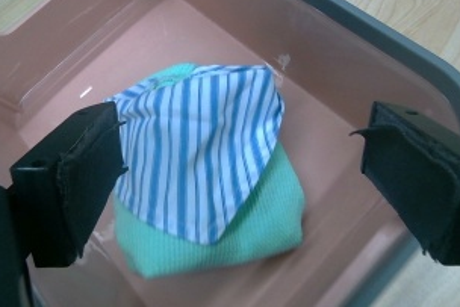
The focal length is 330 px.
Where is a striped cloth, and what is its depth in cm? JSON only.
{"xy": [200, 129], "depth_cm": 17.6}
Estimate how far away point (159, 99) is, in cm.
18.3
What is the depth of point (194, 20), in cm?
27.1
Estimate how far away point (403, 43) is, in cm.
14.9
